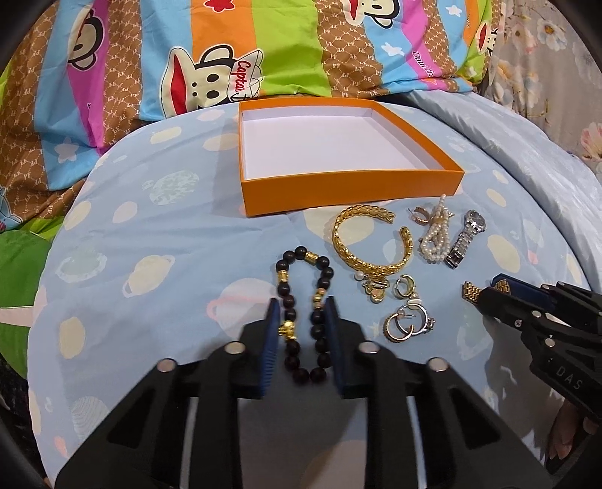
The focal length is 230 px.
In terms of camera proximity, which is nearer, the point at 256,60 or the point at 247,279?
the point at 247,279

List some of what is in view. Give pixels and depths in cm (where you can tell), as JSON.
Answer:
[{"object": "striped cartoon-print quilt", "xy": [226, 56], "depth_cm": 33.1}, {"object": "blue bedsheet", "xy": [158, 233], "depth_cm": 15.9}, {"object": "pearl strand", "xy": [437, 235]}, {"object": "orange box", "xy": [350, 186], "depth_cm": 17.0}, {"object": "gold cuff", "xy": [371, 241], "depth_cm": 16.1}, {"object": "bead bracelet", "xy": [301, 301]}]

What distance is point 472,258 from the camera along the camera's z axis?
15.3 centimetres

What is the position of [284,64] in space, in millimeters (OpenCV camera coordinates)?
(-35, -382, 382)

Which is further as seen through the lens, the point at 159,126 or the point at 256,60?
the point at 256,60

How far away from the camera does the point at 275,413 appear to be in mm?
92

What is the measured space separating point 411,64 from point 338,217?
61.3cm

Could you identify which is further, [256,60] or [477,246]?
[256,60]

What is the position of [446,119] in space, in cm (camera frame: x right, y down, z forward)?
(31.2, -26.9, 37.1)

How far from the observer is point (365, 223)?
0.562 feet

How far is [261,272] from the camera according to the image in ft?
0.469

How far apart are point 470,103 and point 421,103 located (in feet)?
0.685

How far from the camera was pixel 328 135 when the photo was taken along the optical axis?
26.6cm

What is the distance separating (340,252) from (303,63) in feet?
1.520

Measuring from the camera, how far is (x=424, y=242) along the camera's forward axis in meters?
0.152

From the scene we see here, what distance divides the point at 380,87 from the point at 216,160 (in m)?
0.446

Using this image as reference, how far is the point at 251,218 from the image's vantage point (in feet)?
0.563

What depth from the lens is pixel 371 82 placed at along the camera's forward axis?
41.5 centimetres
